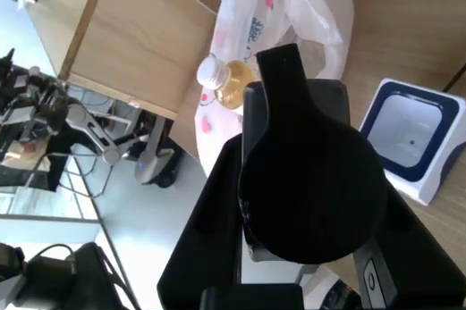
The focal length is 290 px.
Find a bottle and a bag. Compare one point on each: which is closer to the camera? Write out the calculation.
Bottle: at (225, 77), depth ~ 37.2 cm
Bag: at (259, 25), depth ~ 45.8 cm
Depths: 37.2 < 45.8
Answer: bottle
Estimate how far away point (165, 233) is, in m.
1.946
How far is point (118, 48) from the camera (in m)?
0.644
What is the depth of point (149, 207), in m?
2.153
